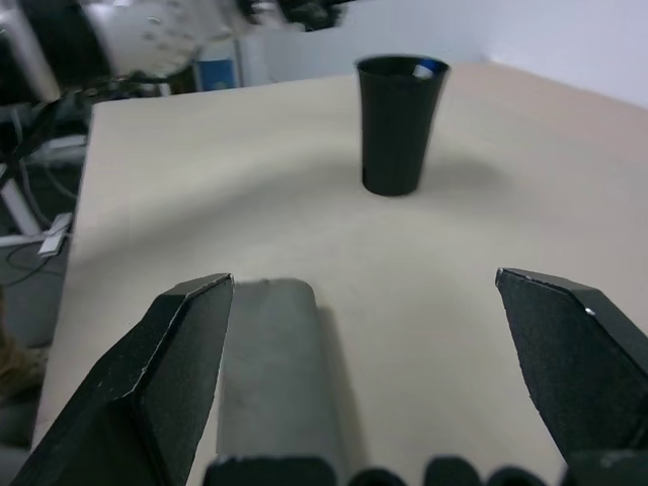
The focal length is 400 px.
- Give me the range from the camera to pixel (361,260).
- 12.1 in or so.
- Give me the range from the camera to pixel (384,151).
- 13.9 in or so.
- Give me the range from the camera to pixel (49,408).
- 8.6 in or so.
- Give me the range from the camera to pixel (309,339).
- 8.7 in or so.
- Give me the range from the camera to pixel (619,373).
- 2.4 in or so.
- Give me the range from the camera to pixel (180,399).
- 2.8 in or so.
